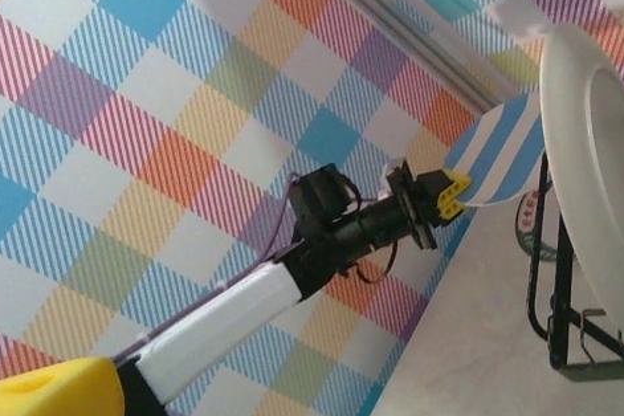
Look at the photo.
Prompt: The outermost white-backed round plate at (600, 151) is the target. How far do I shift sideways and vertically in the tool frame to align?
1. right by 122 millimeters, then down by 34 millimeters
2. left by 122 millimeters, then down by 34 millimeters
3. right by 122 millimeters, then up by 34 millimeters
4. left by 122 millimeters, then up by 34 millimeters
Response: 1

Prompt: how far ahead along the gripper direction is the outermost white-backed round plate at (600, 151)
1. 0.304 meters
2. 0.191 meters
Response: 2

